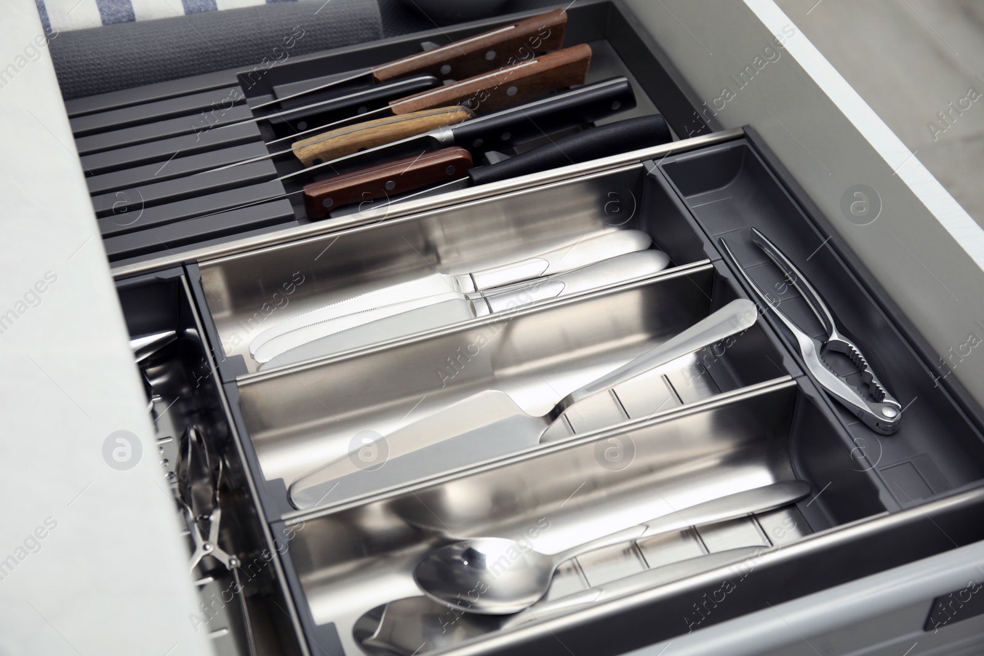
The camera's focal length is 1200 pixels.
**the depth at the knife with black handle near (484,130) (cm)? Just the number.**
66.6

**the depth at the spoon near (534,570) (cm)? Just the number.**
54.3

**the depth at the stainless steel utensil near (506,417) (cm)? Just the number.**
57.6

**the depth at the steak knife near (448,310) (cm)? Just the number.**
61.0

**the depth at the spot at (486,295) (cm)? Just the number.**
62.0

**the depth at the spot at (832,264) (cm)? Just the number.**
61.8

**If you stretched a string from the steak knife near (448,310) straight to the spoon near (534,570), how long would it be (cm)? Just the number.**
14.3

